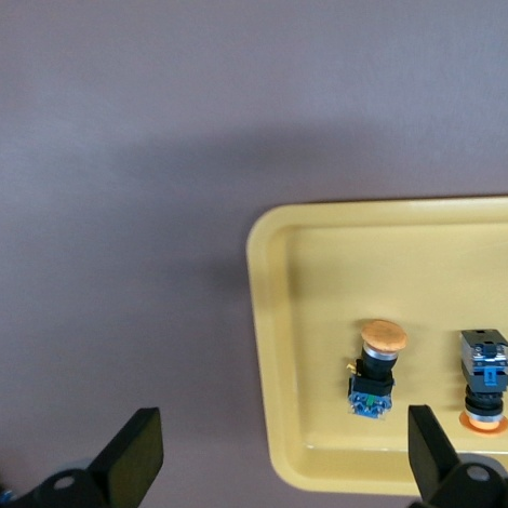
Prompt: How far must the arm move sideways so the gripper is aligned with the tray near (272, 324)?
Response: Left: 20 millimeters

Prompt: remaining gripper advance to the tray near (272, 324)?
Response: 180 millimeters

